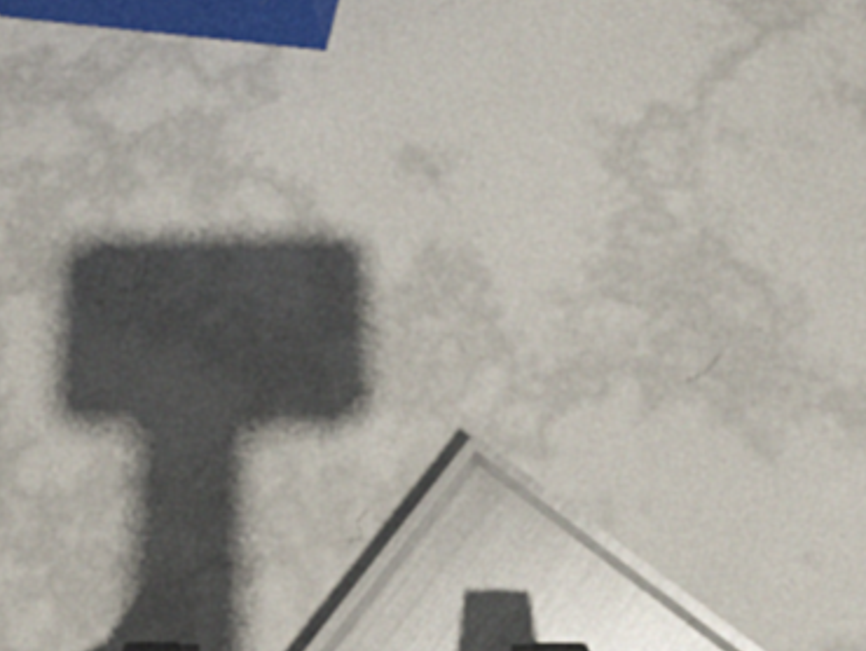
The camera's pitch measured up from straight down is 20°.
